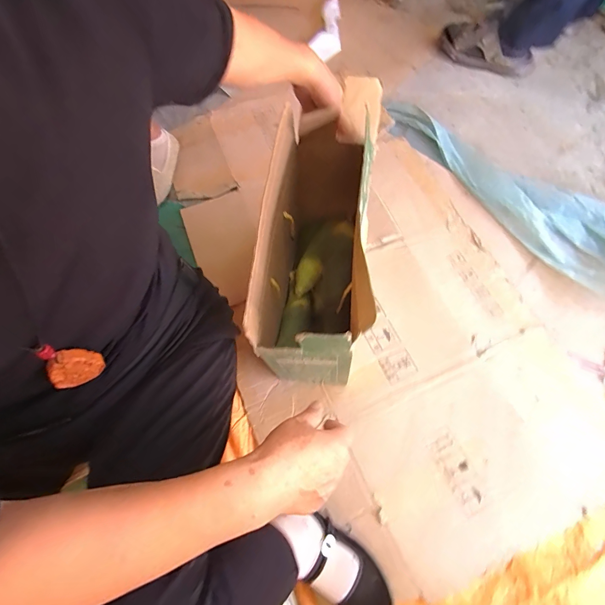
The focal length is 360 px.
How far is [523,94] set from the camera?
3.451 feet

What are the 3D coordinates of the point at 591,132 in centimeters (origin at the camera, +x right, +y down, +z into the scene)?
(79.8, -46.8, 99.1)

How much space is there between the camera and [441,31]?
1.151 m

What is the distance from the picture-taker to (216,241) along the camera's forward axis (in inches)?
35.46

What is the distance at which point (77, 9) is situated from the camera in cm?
17.3

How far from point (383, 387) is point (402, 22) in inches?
49.73

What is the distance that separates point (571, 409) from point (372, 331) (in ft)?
1.282

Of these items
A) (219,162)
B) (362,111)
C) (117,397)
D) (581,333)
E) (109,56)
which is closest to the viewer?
(109,56)

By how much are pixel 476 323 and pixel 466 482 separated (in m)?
0.303

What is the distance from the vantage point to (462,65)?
1.112 meters

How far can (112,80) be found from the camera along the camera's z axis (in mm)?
199

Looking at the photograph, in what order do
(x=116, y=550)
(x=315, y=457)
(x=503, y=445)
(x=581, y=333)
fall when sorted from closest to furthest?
1. (x=116, y=550)
2. (x=315, y=457)
3. (x=503, y=445)
4. (x=581, y=333)

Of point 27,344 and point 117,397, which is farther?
point 117,397

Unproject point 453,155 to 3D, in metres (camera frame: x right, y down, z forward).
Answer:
(0.389, -0.381, 0.929)

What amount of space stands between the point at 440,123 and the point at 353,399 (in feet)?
2.652

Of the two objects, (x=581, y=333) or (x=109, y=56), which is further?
(x=581, y=333)

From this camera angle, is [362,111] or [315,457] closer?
[315,457]

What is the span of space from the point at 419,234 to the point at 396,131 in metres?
0.372

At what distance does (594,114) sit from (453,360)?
0.888 m

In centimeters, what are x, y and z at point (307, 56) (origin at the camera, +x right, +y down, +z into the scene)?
(0.7, -34.4, 50.3)

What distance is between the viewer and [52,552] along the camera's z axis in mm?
207

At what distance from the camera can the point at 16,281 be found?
0.638 ft

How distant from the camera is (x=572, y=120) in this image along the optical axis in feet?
3.337
